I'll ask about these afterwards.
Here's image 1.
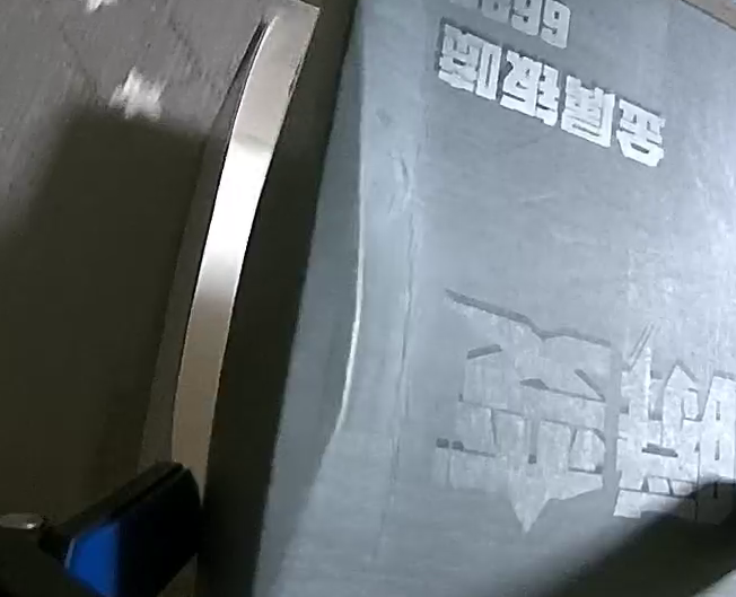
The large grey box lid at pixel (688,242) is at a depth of 14.3 centimeters.
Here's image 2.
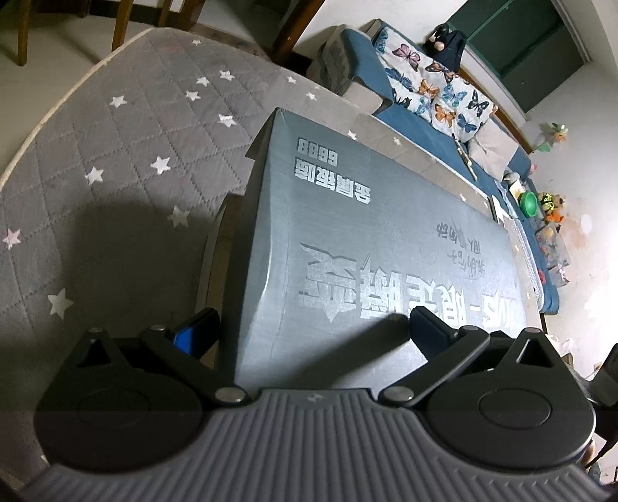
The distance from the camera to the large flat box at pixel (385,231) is 14.9 centimeters.
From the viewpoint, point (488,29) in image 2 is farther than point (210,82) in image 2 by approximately 160.0 centimeters.
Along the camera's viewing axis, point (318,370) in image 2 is 11.0 centimeters out.
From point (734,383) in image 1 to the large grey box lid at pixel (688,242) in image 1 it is 2.7 centimeters.
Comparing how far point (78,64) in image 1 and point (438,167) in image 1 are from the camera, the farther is point (78,64) in image 1.
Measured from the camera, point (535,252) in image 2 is 209.0 centimeters away.
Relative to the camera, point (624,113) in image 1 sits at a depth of 14.2 centimeters.
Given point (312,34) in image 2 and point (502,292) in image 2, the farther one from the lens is point (312,34) in image 2.
